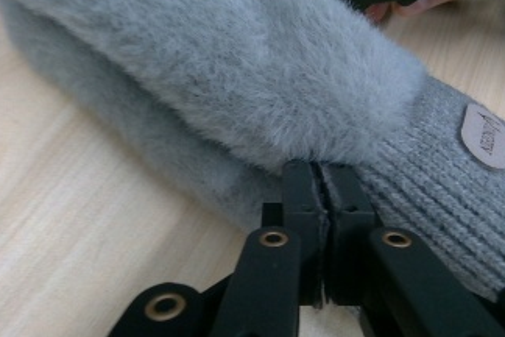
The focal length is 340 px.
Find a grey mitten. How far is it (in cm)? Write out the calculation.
Position in the image: (240, 75)
Edges: (223, 213), (366, 21)
Size in pixels = √((366 - 223)² + (213 - 21)²) = 239 px
Physical size ≈ 9.3 cm
Distance = focal length × physical size / size in pixels = 340 × 9.3 / 239 = 13.2 cm
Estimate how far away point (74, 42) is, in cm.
13.5
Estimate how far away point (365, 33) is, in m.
0.131
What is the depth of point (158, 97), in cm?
12.3
